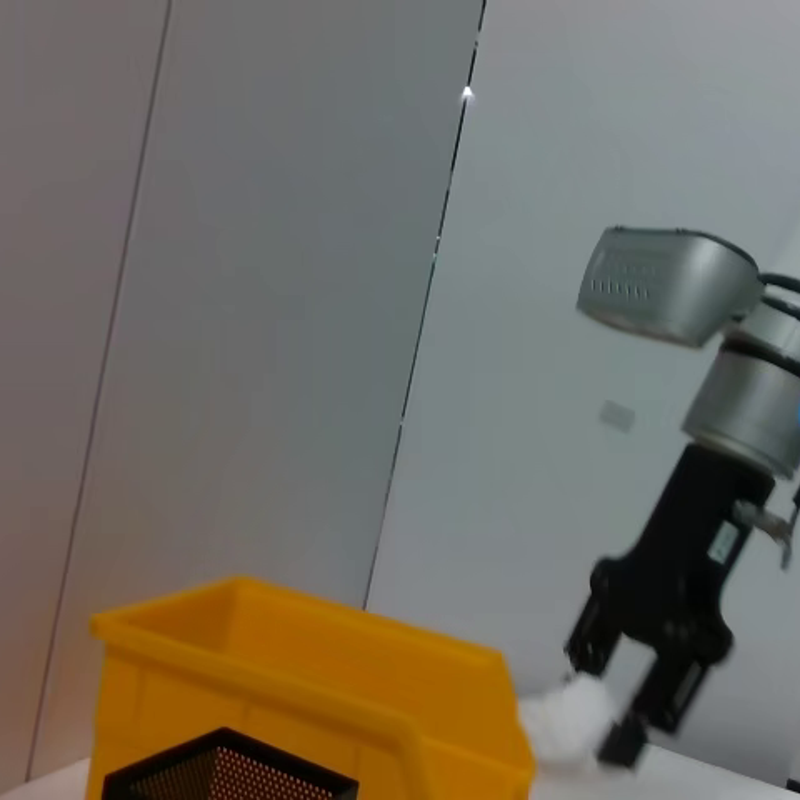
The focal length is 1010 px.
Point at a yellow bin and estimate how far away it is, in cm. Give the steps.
Pixel: (440, 734)
Edge pixels: (100, 689), (512, 689)
Size in the image = 512 - 100 = 412 px
Actual size ≈ 22.4 cm
Distance = focal length × actual size / size in the image = 1010 × 22.4 / 412 = 54.9 cm
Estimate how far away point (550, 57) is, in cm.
91.2
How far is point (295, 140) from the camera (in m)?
0.696
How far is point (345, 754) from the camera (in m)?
0.482
